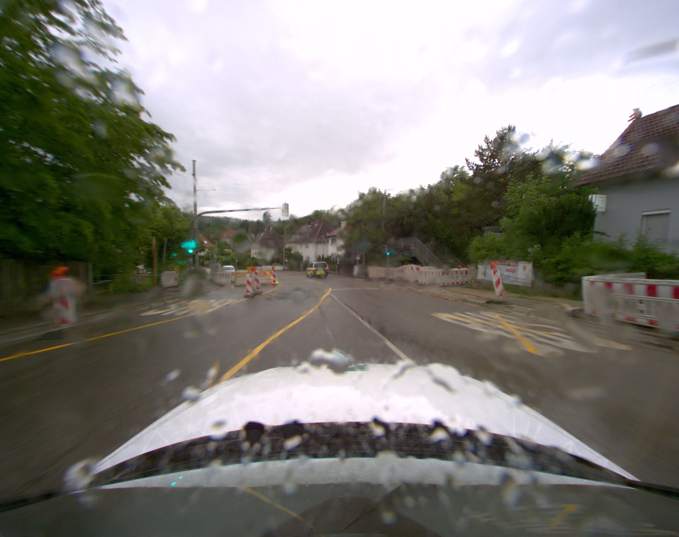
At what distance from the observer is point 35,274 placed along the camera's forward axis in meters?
8.14

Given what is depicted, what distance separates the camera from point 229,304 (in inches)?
415

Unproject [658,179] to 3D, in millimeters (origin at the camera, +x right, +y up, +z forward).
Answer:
(12180, 3348, 9845)

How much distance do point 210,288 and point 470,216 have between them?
84.9 feet

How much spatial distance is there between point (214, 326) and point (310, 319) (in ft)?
8.23

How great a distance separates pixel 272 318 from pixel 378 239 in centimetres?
2418

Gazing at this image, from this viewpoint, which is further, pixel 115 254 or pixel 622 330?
pixel 115 254

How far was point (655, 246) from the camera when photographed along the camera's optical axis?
8650 mm

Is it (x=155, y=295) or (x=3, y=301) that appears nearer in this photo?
(x=3, y=301)

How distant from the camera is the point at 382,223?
29417mm

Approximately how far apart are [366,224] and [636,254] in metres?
27.7

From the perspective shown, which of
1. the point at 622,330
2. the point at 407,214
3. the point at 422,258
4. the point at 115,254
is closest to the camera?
the point at 622,330

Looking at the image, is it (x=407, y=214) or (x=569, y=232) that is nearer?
(x=569, y=232)

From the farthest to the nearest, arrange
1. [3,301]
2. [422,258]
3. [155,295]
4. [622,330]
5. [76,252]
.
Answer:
[422,258]
[155,295]
[76,252]
[3,301]
[622,330]

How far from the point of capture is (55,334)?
5694mm

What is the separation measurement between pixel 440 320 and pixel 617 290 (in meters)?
3.94

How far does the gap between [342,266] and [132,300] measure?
91.8 feet

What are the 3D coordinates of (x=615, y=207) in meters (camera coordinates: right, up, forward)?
(11.88, 2.59, 11.13)

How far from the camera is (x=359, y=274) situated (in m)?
31.9

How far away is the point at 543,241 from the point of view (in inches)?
468

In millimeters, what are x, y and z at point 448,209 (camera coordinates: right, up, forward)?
(11871, 6474, 28977)

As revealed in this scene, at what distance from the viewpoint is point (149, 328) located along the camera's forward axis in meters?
6.36

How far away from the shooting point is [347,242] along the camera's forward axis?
103ft
